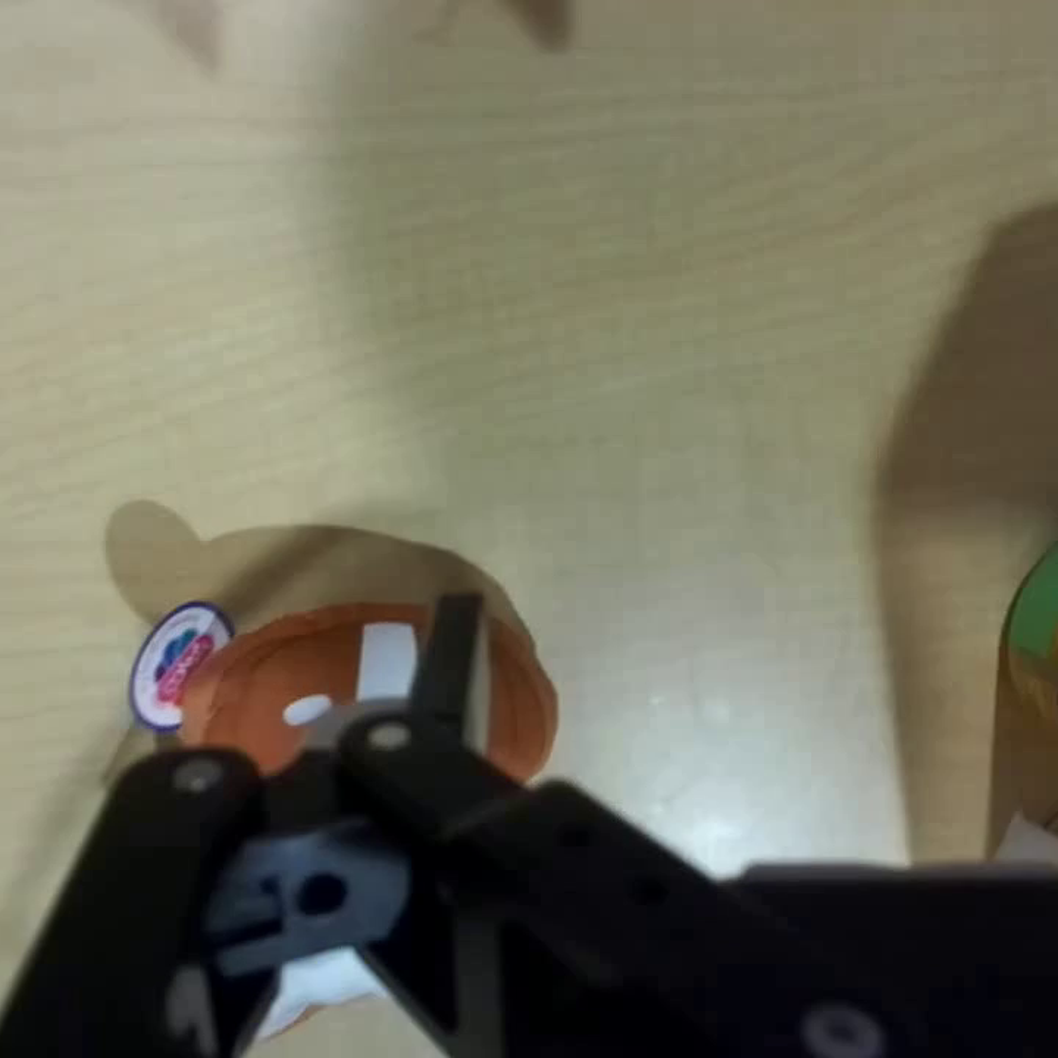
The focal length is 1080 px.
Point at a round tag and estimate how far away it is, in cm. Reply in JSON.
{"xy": [181, 664], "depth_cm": 30.6}
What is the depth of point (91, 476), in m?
0.326
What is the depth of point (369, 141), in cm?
31.9
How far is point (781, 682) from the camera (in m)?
0.369
